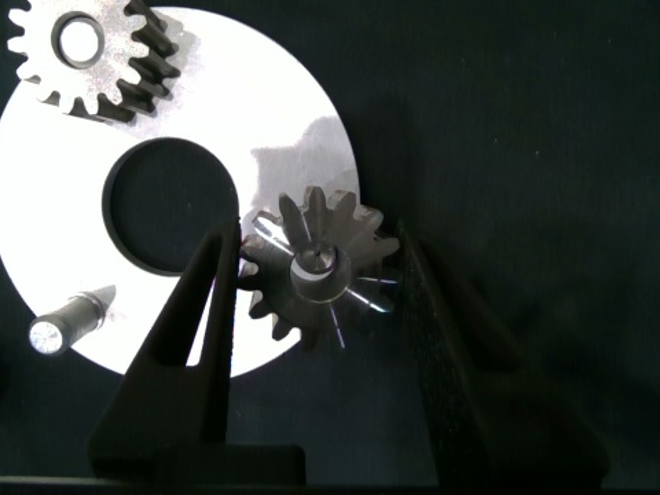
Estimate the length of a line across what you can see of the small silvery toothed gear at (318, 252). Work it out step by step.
Physical size ≈ 4.2 cm
Opposite edges: (315, 344), (321, 190)
Apparent size = √((321 − 315)² + (344 − 190)²) = 154 px
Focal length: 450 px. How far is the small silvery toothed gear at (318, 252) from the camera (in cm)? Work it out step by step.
Distance = focal length × physical size / apparent size = 450 × 4.2 / 154 = 12.3 cm
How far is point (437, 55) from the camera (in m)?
0.155
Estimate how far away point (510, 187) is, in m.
0.163
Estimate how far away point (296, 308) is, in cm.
11.7
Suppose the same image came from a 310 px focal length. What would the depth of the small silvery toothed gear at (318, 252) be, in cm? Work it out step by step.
Distance = focal length × physical size / apparent size = 310 × 4.2 / 154 = 8.5 cm
